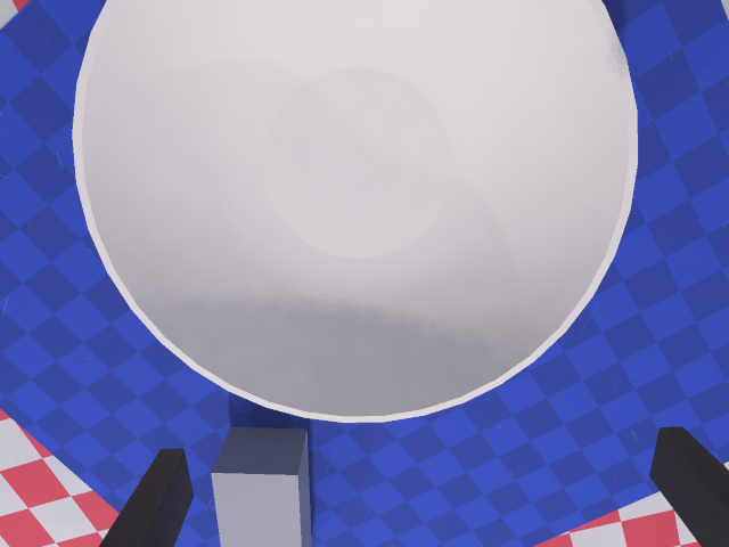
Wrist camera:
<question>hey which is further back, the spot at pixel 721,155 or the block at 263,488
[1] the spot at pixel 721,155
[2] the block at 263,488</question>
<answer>2</answer>
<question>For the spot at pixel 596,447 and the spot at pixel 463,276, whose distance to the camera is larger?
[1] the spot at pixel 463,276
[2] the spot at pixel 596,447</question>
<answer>2</answer>
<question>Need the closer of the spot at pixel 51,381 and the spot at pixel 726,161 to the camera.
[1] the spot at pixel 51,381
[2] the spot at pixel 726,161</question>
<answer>2</answer>
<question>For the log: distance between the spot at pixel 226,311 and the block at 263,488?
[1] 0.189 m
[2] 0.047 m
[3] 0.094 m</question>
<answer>3</answer>
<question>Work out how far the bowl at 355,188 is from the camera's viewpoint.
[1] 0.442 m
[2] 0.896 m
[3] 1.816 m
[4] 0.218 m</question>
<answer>4</answer>
